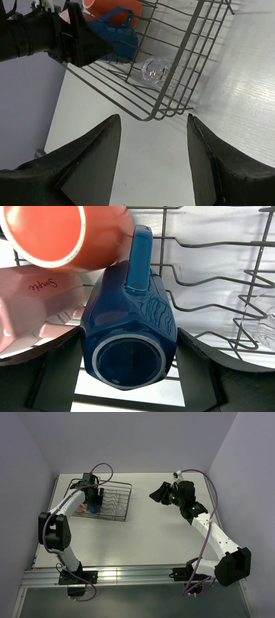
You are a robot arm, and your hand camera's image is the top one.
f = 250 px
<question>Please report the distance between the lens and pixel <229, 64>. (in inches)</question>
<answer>That's 15.4 inches.</answer>
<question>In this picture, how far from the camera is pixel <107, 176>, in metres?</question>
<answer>Roughly 0.119 metres from the viewpoint.</answer>
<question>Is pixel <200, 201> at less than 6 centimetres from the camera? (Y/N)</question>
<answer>N.</answer>
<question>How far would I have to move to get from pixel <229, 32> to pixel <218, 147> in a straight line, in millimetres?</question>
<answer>I'd say 356 millimetres.</answer>
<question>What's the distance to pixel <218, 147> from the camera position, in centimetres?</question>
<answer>Estimated at 9.2 centimetres.</answer>
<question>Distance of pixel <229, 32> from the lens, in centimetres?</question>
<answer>About 39.8 centimetres.</answer>
